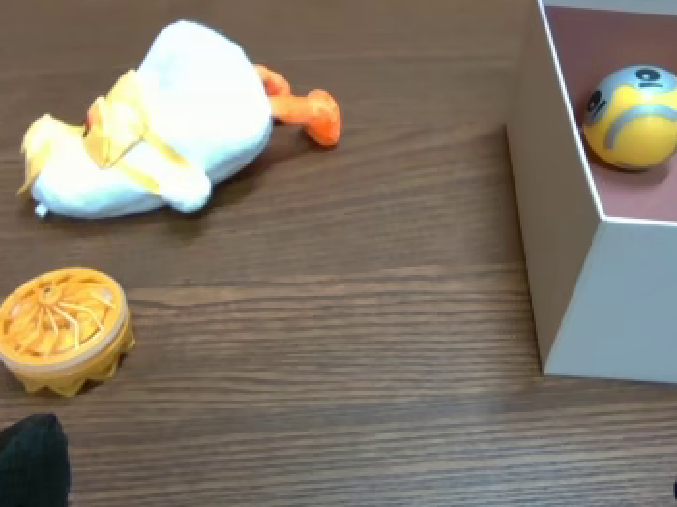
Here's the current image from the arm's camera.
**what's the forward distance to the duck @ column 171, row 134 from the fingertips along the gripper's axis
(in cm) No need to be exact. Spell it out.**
twenty-two centimetres

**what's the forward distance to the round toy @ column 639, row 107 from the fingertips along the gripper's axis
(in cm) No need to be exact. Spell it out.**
twenty-six centimetres

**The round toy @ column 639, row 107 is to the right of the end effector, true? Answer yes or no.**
yes

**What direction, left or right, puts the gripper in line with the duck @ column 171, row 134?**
left

